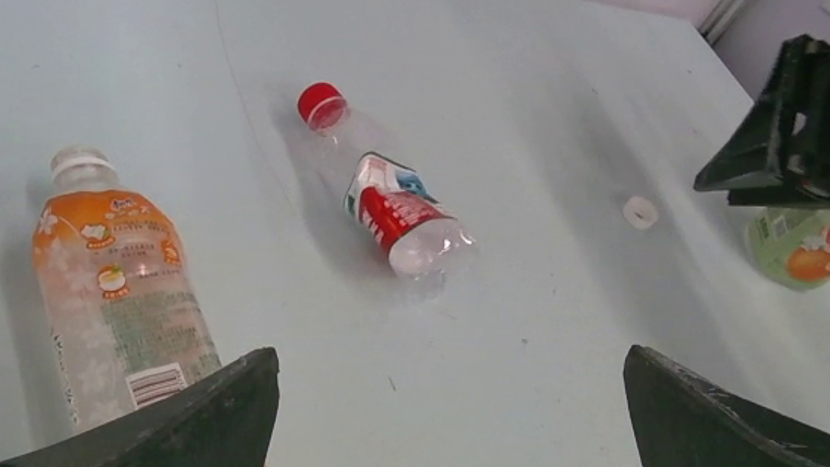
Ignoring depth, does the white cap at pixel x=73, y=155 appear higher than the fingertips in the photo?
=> yes
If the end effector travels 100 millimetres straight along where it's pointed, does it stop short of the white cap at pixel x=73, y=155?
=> yes
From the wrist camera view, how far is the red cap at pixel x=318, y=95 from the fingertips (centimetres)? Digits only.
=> 32.1
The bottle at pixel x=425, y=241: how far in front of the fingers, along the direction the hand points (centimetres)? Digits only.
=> 17.9
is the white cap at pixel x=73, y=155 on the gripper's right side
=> no
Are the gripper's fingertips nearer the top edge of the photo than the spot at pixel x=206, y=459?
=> yes
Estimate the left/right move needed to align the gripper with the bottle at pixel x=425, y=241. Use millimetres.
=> 18 left
